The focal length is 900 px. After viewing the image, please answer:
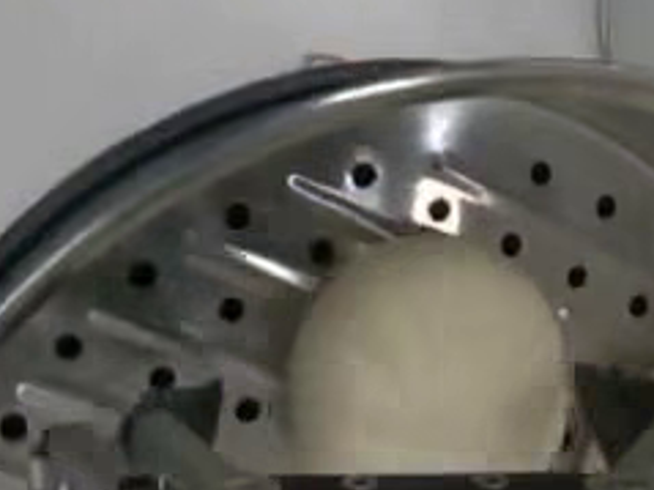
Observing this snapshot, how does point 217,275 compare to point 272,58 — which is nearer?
point 217,275

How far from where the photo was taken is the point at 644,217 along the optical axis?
269 millimetres

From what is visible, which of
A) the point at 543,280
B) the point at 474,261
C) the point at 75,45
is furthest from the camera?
the point at 75,45

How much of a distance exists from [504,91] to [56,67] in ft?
0.768

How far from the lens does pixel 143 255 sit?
228 mm

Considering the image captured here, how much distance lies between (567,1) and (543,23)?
17mm

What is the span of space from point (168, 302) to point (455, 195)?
0.083 meters

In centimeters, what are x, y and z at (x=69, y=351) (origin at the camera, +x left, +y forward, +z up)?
(6.4, 23.0, -2.6)

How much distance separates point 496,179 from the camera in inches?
9.95

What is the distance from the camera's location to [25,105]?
0.355 m

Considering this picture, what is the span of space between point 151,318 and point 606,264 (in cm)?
13.3

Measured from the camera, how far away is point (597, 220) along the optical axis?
0.265m

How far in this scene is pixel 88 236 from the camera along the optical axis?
0.166 m

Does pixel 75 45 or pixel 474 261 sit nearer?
pixel 474 261

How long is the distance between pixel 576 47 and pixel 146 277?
270mm

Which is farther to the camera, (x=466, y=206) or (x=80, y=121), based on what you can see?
(x=80, y=121)

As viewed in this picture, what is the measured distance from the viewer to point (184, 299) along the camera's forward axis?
233mm

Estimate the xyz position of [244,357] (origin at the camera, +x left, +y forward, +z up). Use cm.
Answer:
(2.1, 24.0, -2.9)

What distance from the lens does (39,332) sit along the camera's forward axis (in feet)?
0.730

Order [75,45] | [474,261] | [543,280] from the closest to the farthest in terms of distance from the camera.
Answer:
[474,261] < [543,280] < [75,45]

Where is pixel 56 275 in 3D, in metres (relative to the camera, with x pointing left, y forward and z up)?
(0.052, 0.178, -0.006)

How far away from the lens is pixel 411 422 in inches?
8.90

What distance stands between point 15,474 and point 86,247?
0.088m
